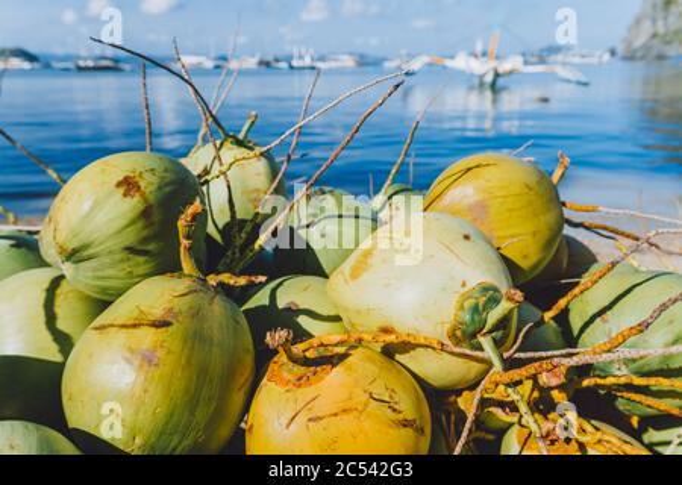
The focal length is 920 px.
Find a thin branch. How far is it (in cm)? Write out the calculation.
Pixel: (303, 123)
Endpoints: (202, 182), (405, 71)
Size in pixels = √((405 − 202)² + (182 − 71)²) = 231 px
Real size ≈ 29.9 cm
Depth = focal length × real size / size in pixels = 920 × 29.9 / 231 = 119.1 cm
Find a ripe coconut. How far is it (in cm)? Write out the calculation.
Pixel: (162, 367)
Endpoints: (90, 449), (226, 297)
Size in pixels = √((226 − 90)² + (449 − 297)²) = 204 px
Real size ≈ 22.1 cm
Depth = focal length × real size / size in pixels = 920 × 22.1 / 204 = 99.7 cm
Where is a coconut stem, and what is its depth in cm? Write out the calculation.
Pixel: (513, 390)
Endpoints: (482, 335), (547, 453)
Size in pixels = √((547 − 482)² + (453 − 335)²) = 135 px
Real size ≈ 14.5 cm
Depth = focal length × real size / size in pixels = 920 × 14.5 / 135 = 98.8 cm
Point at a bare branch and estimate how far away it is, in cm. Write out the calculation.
Pixel: (146, 108)
Endpoints: (143, 62), (149, 150)
Size in pixels = √((149 − 143)² + (150 − 62)²) = 88 px
Real size ≈ 12.4 cm
Depth = focal length × real size / size in pixels = 920 × 12.4 / 88 = 129.6 cm
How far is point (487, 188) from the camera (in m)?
1.228
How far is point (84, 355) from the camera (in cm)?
101.6
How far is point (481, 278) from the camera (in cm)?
104.1
